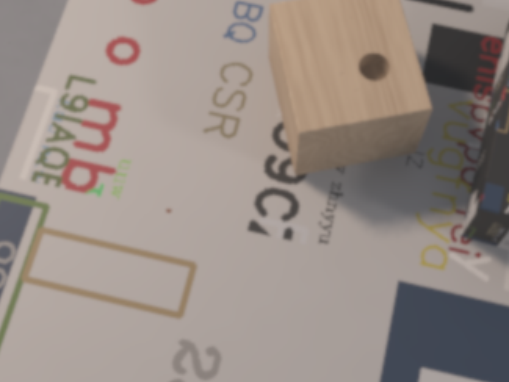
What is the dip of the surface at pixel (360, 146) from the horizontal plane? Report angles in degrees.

90

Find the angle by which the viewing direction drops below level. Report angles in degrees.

71

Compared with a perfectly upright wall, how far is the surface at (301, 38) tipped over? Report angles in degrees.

90

